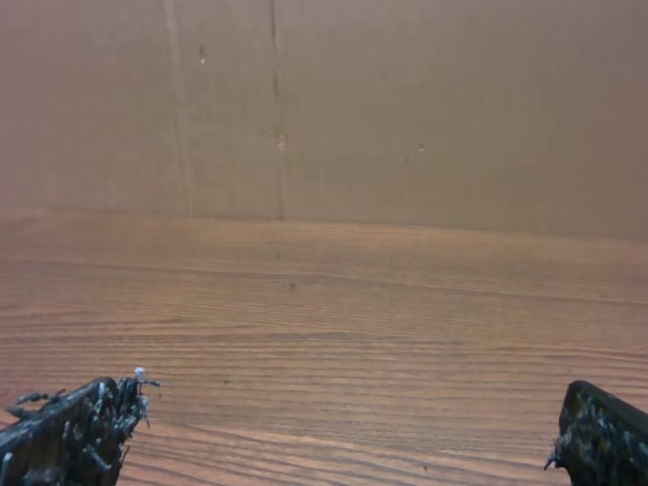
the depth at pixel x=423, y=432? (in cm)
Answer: 30.2 centimetres.
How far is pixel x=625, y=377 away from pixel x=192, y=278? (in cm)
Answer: 43.1 centimetres.
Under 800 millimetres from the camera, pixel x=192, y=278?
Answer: Yes.
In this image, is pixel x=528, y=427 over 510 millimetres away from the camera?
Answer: No.
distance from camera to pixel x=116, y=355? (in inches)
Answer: 15.4 inches.
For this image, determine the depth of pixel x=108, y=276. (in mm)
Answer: 517 millimetres.
